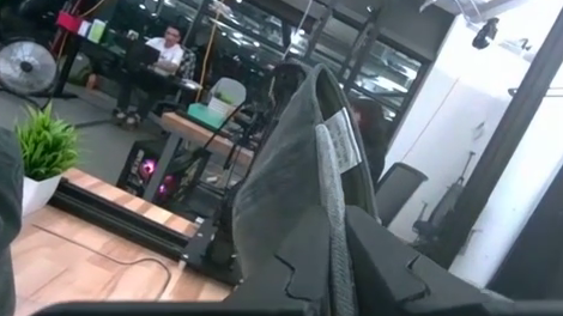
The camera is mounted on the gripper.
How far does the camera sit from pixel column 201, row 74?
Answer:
Approximately 4.224 m.
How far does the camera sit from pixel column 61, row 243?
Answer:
Approximately 0.609 m.
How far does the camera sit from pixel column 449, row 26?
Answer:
Approximately 4.240 m.
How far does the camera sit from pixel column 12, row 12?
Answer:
Approximately 4.245 m.
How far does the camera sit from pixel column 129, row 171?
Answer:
Approximately 2.683 m.
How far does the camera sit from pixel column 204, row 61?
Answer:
Approximately 4.269 m.
